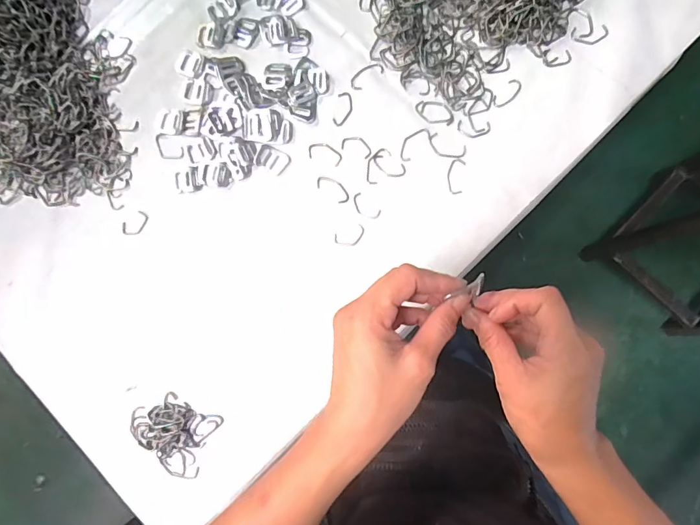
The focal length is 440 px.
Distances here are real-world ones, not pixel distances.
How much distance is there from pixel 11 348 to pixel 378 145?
42.6 cm

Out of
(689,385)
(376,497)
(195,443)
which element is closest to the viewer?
(376,497)

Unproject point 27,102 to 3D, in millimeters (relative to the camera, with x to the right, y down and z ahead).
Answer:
(-341, -169, 484)

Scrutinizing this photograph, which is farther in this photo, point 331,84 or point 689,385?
point 689,385

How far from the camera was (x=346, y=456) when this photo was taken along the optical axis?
0.834 ft

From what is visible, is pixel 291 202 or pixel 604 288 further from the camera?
pixel 604 288

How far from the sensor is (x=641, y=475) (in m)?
1.15

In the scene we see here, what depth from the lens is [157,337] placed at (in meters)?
0.46

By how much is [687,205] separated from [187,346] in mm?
1227

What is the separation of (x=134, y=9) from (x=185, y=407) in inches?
17.16

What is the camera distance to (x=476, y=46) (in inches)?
17.83

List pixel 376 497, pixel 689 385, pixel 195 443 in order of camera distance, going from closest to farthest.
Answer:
pixel 376 497 < pixel 195 443 < pixel 689 385

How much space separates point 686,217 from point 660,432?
0.57 metres

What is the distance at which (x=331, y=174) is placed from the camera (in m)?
0.46

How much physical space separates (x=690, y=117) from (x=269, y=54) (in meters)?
1.29

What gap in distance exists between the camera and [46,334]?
1.518 ft

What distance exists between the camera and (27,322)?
465 mm

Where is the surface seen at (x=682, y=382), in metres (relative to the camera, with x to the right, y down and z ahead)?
(0.888, 0.321, 1.139)

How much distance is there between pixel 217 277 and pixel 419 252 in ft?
0.68

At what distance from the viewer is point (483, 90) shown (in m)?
0.45

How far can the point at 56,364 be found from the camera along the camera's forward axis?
1.513 feet

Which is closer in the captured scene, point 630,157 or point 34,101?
point 34,101

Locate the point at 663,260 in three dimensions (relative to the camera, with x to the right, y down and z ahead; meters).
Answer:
(0.852, -0.006, 1.159)
